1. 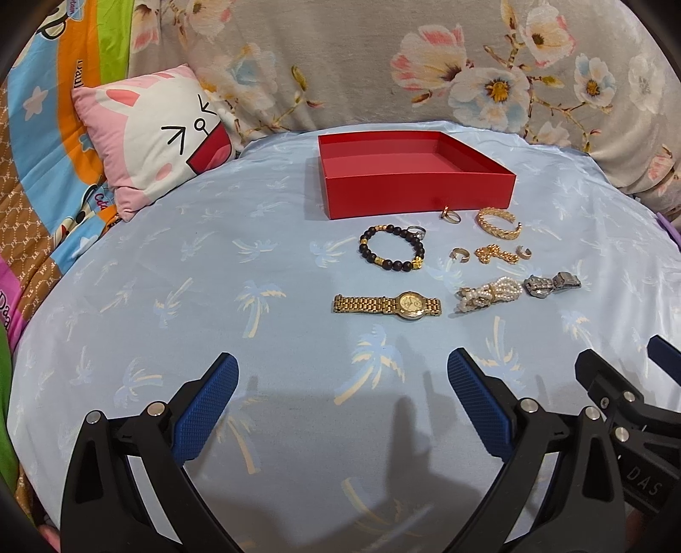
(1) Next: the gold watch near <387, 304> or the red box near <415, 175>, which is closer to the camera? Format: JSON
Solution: {"result": "gold watch"}
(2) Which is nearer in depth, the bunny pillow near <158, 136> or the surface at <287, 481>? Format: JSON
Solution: {"result": "surface at <287, 481>"}
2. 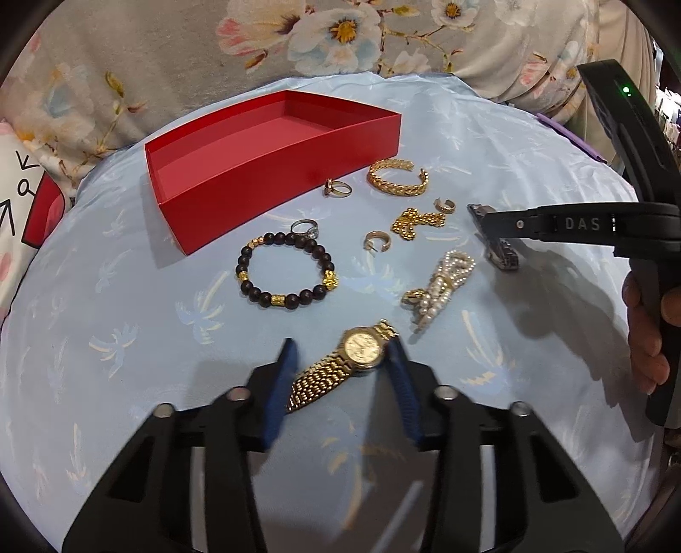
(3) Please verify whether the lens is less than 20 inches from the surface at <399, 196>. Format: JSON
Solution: {"result": true}
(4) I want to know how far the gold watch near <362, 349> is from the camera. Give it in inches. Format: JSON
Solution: {"result_in": 4.7}
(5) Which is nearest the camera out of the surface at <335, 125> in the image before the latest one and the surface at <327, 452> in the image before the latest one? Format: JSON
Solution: {"result": "surface at <327, 452> in the image before the latest one"}
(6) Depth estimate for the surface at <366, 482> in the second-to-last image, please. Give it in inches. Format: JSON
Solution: {"result_in": 3.9}
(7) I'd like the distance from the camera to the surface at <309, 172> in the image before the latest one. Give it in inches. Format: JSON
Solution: {"result_in": 16.4}
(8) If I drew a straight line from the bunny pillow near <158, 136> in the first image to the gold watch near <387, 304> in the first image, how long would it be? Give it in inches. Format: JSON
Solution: {"result_in": 21.0}
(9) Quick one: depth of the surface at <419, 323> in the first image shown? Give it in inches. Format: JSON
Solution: {"result_in": 6.7}
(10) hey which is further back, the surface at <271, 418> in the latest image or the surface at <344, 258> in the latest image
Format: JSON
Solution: {"result": "surface at <344, 258> in the latest image"}
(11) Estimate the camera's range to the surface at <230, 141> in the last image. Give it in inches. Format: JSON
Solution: {"result_in": 12.6}
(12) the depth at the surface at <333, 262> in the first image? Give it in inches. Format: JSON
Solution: {"result_in": 8.9}
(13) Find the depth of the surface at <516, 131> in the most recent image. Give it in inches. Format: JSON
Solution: {"result_in": 15.5}
